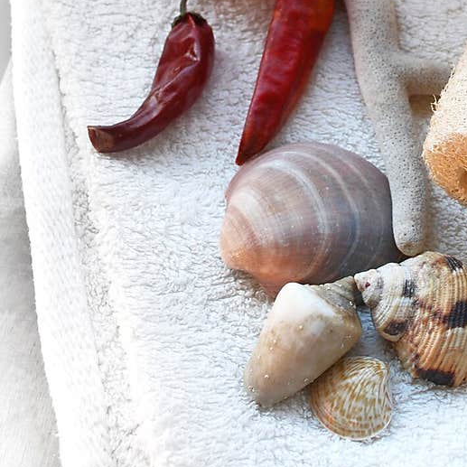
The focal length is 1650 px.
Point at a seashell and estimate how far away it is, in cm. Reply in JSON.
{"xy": [306, 217], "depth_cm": 53.2}
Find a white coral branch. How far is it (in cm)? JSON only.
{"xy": [386, 75], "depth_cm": 57.4}
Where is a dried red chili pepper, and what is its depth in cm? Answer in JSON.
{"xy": [292, 43], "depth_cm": 57.8}
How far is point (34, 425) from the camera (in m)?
0.55
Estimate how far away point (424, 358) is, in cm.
51.9
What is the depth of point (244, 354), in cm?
53.0
